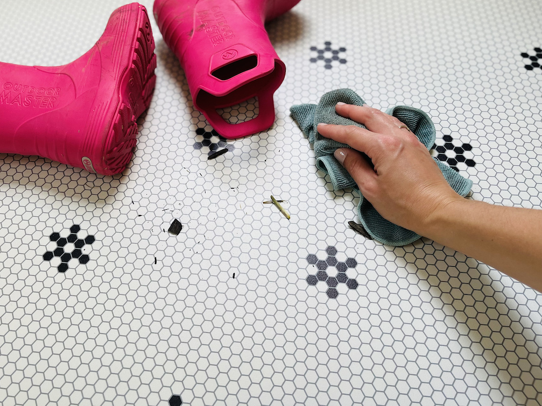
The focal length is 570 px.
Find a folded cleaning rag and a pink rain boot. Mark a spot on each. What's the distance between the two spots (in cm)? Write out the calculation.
Folded cleaning rag: pixel (341, 173), depth ≈ 61.3 cm
Pink rain boot: pixel (56, 99), depth ≈ 62.6 cm
Gap across the image ≈ 32.3 cm
Depth gap = 62.6 - 61.3 = 1.3 cm
Straight-line distance = sqrt(gap across the image^2 + depth gap^2) = sqrt(32.3^2 + 1.3^2) = 32.3 cm
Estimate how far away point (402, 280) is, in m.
0.577
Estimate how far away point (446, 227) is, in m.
0.534
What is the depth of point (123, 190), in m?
0.640
